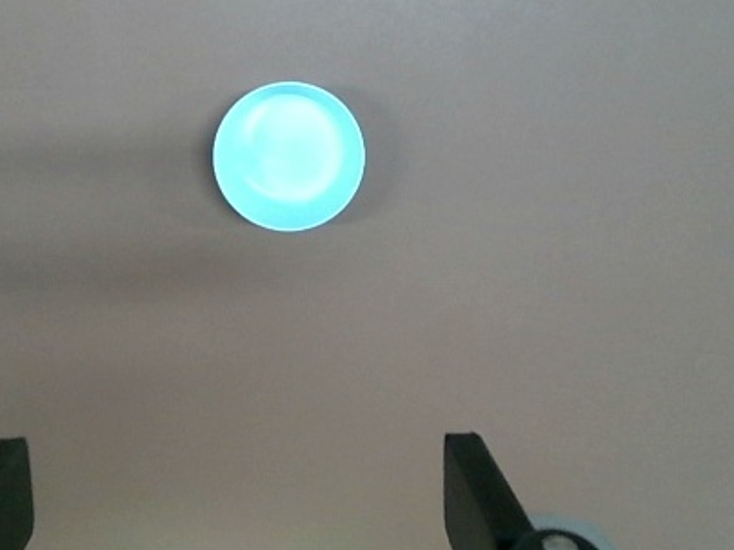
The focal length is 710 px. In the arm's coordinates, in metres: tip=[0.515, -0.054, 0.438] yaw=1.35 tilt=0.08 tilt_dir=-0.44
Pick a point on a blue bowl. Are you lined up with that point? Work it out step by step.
Blue bowl: pixel (289, 144)
Spot straight below the gripper: (275, 163)
Gap right in the picture: about 0.012 m
Gap up in the picture: about 0.016 m
Picture right, in the arm's axes = (cos(yaw), sin(yaw)) = (cos(1.35), sin(1.35)) = (0.219, 0.976)
Picture up, in the arm's axes = (-sin(yaw), cos(yaw)) = (-0.976, 0.219)
Move = gap right * picture right + gap up * picture up = 0.012 * (0.219, 0.976) + 0.016 * (-0.976, 0.219) = (-0.013, 0.015) m
Target = tip + move = (0.515, -0.054) + (-0.013, 0.015) = (0.502, -0.039) m
Distance to move = sqrt((-0.013)^2 + 0.015^2) = 0.01985 m
Lined up (within 0.02 m)? 0.01985 < 0.02, so yes
